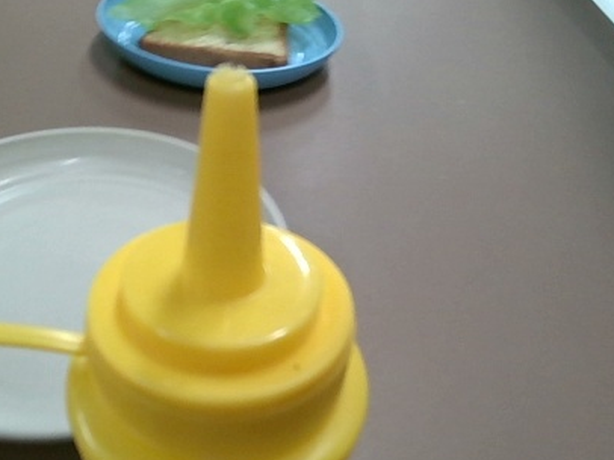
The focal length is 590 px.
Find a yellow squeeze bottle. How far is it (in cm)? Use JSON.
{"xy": [220, 391], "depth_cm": 7.2}
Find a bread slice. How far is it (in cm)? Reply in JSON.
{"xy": [179, 43], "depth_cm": 44.3}
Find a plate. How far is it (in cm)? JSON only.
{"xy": [0, 233], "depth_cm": 29.9}
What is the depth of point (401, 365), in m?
0.27
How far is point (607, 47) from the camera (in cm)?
59.3
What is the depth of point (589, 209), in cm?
38.1
